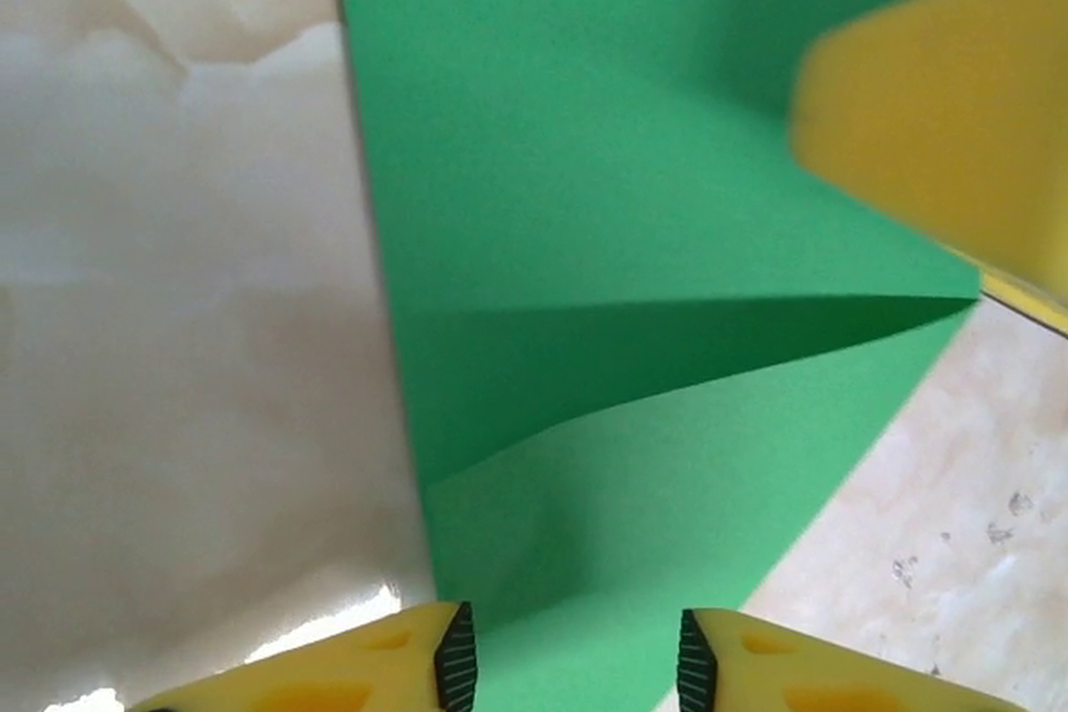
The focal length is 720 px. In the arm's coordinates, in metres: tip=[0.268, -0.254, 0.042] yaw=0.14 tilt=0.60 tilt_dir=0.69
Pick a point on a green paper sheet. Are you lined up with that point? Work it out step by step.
Green paper sheet: at (659, 336)
Spot straight below the gripper: (487, 562)
Gap right in the picture ≈ 0.032 m
Gap up in the picture ≈ 0.036 m
Picture right, in the arm's axes = (cos(yaw), sin(yaw)) = (cos(0.14), sin(0.14)) = (0.990, 0.140)
Picture up, in the arm's axes = (-sin(yaw), cos(yaw)) = (-0.140, 0.990)
Move = gap right · picture right + gap up · picture up = 0.032 · (0.990, 0.140) + 0.036 · (-0.140, 0.990) = (0.027, 0.040) m
Target = tip + move = (0.268, -0.254) + (0.027, 0.040) = (0.295, -0.214) m
Distance to move = √(0.027² + 0.040²) = 0.048 m
Lined up (within 0.02 m)? 0.048 ≥ 0.02, so no
